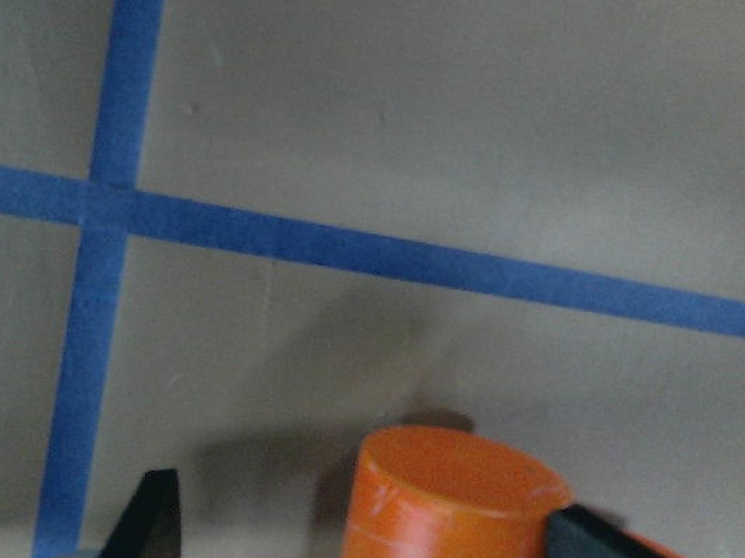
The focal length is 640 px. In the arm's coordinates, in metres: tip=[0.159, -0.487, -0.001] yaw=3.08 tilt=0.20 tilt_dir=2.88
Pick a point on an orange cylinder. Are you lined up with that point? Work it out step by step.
Orange cylinder: at (451, 505)
Where the gripper would land: (368, 481)
Error right in the image ≈ 0.006 m
Error up in the image ≈ 0.013 m, ignoring height (the point only appears below the landing spot because of the viewpoint)
Image right, in the arm's axes = (cos(yaw), sin(yaw)) = (cos(3.08), sin(3.08)) = (-0.998, 0.062)
Image up, in the arm's axes = (-sin(yaw), cos(yaw)) = (-0.062, -0.998)
Move = error right × image right + error up × image up = 0.006 × (-0.998, 0.062) + 0.013 × (-0.062, -0.998) = (-0.007, -0.013) m
Target = tip + move = (0.159, -0.487) + (-0.007, -0.013) = (0.152, -0.500) m
Length of the move = √((-0.007)² + (-0.013)²) = 0.015 m
Lined up (within 0.02 m)? 0.015 < 0.02, so yes
